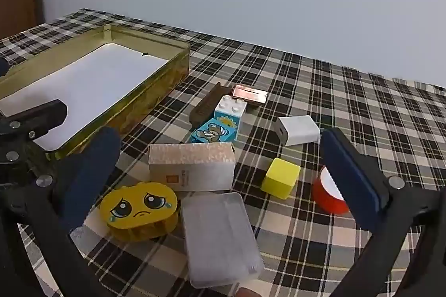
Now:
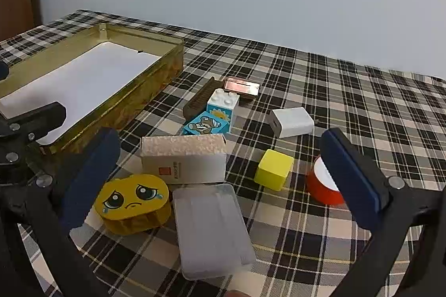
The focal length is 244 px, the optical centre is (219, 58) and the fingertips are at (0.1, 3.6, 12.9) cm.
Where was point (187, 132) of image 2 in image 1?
[194, 139]
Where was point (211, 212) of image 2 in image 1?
[218, 220]
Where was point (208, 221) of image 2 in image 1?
[216, 230]
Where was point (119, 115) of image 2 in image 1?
[125, 120]
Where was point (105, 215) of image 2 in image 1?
[113, 224]
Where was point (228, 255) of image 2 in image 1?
[235, 263]
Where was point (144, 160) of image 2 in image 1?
[152, 168]
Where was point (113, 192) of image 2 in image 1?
[121, 200]
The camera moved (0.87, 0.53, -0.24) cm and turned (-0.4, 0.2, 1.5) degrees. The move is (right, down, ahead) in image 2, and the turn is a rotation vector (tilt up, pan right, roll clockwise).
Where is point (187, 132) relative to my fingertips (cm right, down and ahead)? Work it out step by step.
Same point in image 1: (194, 139)
Lens distortion: small
Without the rotation = (194, 139) rotated by (0.4, -0.2, -1.5) degrees = (195, 138)
Parallax in x = 195 - 187 = 8 px, too small to triangulate
Depth by eye ~ 22.2 cm
Right of the camera ~ -3.1 cm
Down from the camera ~ 7.0 cm
From the fingertips = (right, down, depth) - fingertips = (-3.1, 7.0, 22.2) - (0.1, 3.6, 12.9) = (-3.2, 3.4, 9.3) cm
Between the fingers? no
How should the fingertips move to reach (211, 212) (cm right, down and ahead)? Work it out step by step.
Same point in image 1: (218, 220)
Lens distortion: too large to triangulate
Depth by eye ~ 15.1 cm
Right of the camera ~ -0.6 cm
Down from the camera ~ 11.1 cm
From the fingertips = (right, down, depth) - fingertips = (-0.6, 11.1, 15.1) - (0.1, 3.6, 12.9) = (-0.7, 7.5, 2.2) cm
Between the fingers? no
